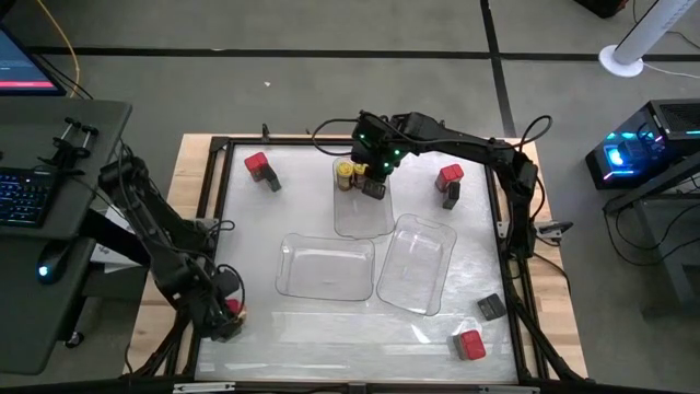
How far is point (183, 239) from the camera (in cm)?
88.1
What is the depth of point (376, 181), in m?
0.835
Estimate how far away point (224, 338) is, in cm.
76.5
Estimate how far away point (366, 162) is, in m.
0.823
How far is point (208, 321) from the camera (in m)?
0.667
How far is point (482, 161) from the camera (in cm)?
69.6
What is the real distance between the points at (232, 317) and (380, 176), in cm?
47.5
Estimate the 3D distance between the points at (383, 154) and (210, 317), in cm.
49.6
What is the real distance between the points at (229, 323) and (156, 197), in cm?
32.7
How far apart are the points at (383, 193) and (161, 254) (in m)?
0.483
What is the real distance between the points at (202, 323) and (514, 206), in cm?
70.3
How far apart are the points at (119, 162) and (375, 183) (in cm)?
54.7
